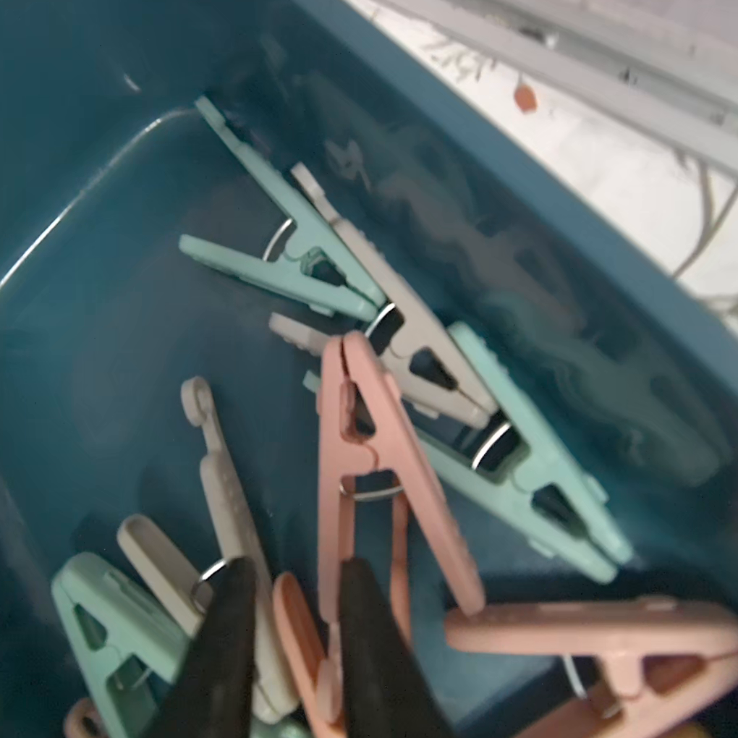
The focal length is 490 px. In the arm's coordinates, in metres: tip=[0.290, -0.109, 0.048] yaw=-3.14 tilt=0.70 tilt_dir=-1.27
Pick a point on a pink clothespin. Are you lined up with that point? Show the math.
Pink clothespin: pixel (673, 650)
Going straight down, the gripper lands at: (316, 567)
Gap right in the picture ≈ 0.072 m
Gap up in the picture ≈ -0.012 m
Picture right, in the arm's axes = (cos(yaw), sin(yaw)) = (cos(-3.14), sin(-3.14)) = (-1.000, -0.002)
Picture up, in the arm's axes = (-sin(yaw), cos(yaw)) = (0.002, -1.000)
Move = gap right × picture right + gap up × picture up = 0.072 × (-1.000, -0.002) + (-0.012) × (0.002, -1.000) = (-0.072, 0.012) m
Target = tip + move = (0.290, -0.109) + (-0.072, 0.012) = (0.218, -0.097) m
Length of the move = √((-0.072)² + 0.012²) = 0.073 m
Lined up (within 0.02 m)? 0.073 ≥ 0.02, so no
